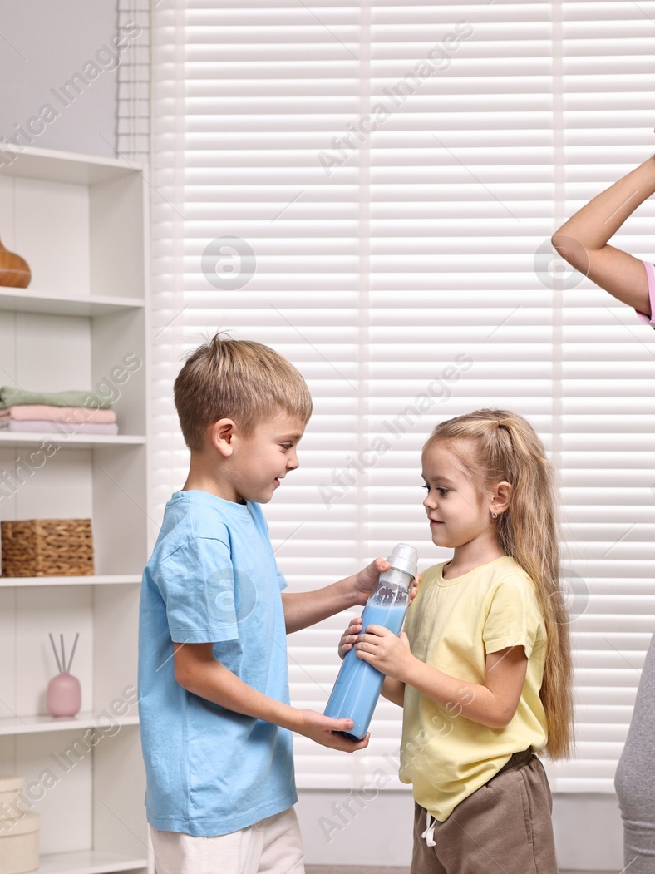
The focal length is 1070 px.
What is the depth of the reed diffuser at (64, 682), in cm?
263.7
